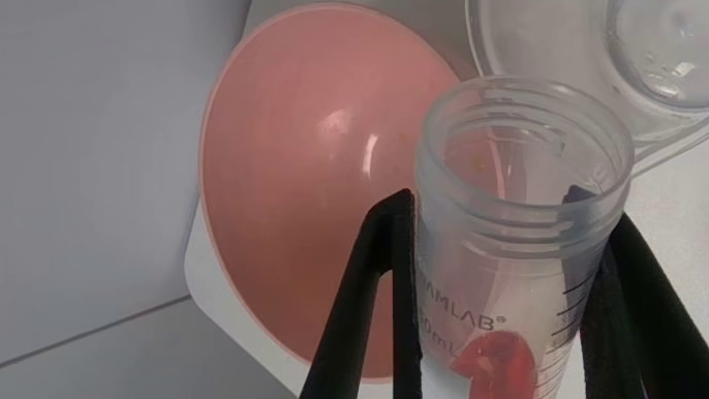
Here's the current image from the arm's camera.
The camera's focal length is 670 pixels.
1. what is distance of the point at x=530, y=371 to the camera
[1] 22.6 cm
[2] 11.2 cm
[2] 11.2 cm
2. what is distance of the point at x=123, y=219 to the camera
[1] 76.8 cm
[2] 39.5 cm
[2] 39.5 cm
3. what is distance of the point at x=70, y=216 to the camera
[1] 18.0 cm
[2] 36.5 cm
[3] 8.9 cm
[2] 36.5 cm
4. what is distance of the container located at x=642, y=3 to the camera
[1] 7.3 cm
[2] 3.9 cm
[3] 13.4 cm
[4] 24.7 cm
[4] 24.7 cm
5. what is distance of the point at x=66, y=280 to the camera
[1] 24.4 cm
[2] 38.7 cm
[3] 61.5 cm
[2] 38.7 cm
6. what is distance of the point at x=155, y=355 to the camera
[1] 190.3 cm
[2] 49.3 cm
[3] 96.8 cm
[2] 49.3 cm
7. Report the depth value at the point at x=303, y=283.
[1] 20.1 cm
[2] 12.6 cm
[3] 32.2 cm
[3] 32.2 cm
